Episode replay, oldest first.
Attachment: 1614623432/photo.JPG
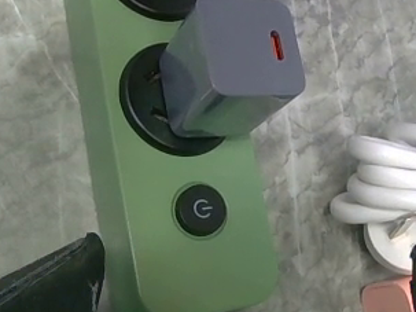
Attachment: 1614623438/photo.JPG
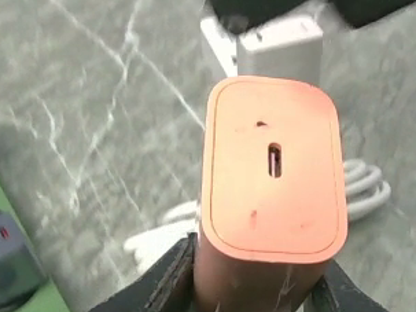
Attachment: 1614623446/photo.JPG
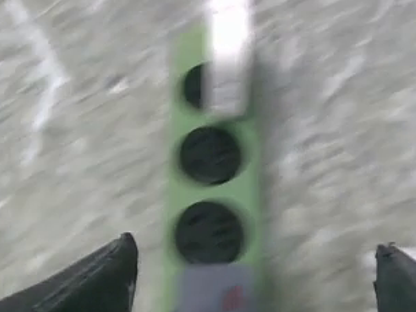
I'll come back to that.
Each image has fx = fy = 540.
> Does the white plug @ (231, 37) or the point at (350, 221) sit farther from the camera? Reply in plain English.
Given the white plug @ (231, 37) and the point at (350, 221), the farther one from the lens is the point at (350, 221).
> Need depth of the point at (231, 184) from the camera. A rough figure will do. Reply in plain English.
In camera coordinates, the point at (231, 184) has a depth of 10 in.
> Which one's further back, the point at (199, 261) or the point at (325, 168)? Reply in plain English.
Of the point at (199, 261) and the point at (325, 168), the camera is farther from the point at (325, 168).
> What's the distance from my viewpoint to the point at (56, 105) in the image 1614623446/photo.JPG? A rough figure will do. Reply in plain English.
Seen from the camera, the point at (56, 105) in the image 1614623446/photo.JPG lies at a depth of 14 in.
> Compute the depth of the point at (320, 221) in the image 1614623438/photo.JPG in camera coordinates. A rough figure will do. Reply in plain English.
The point at (320, 221) in the image 1614623438/photo.JPG has a depth from the camera of 4 in.
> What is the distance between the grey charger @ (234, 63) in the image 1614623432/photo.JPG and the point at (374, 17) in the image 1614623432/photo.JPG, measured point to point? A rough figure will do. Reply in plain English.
Going straight from the grey charger @ (234, 63) in the image 1614623432/photo.JPG to the point at (374, 17) in the image 1614623432/photo.JPG covers 6 in.
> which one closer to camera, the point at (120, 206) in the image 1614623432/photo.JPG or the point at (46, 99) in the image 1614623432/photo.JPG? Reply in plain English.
Comparing the point at (120, 206) in the image 1614623432/photo.JPG with the point at (46, 99) in the image 1614623432/photo.JPG, the nearer to the camera is the point at (120, 206) in the image 1614623432/photo.JPG.
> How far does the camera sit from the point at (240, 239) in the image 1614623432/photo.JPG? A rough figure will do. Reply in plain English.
From the lens, the point at (240, 239) in the image 1614623432/photo.JPG is about 6 in away.
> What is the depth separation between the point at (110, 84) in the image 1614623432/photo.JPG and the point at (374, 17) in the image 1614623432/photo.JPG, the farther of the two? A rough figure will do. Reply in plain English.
Depth-wise, the point at (374, 17) in the image 1614623432/photo.JPG exceeds the point at (110, 84) in the image 1614623432/photo.JPG by 4 in.
